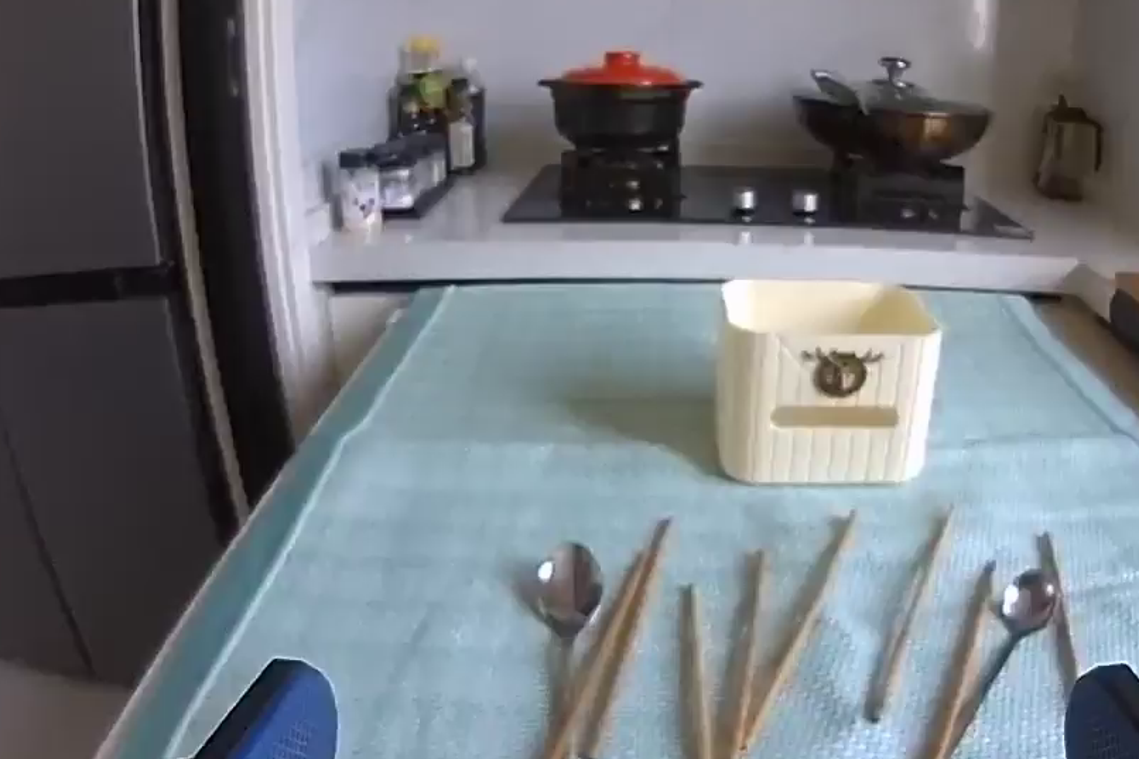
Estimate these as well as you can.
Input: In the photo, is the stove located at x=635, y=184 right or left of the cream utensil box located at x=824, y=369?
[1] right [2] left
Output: 2
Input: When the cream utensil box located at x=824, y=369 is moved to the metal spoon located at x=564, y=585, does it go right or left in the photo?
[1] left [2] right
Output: 1
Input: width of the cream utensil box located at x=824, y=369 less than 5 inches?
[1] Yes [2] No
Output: 2
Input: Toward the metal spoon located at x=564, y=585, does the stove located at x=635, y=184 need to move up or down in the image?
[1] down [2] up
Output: 1
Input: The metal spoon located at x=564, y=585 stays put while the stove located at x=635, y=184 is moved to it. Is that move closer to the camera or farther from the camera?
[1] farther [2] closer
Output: 2
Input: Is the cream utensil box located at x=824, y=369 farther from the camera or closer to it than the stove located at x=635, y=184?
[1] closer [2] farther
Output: 1
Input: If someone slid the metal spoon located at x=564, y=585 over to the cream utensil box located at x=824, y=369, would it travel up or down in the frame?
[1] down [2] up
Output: 2
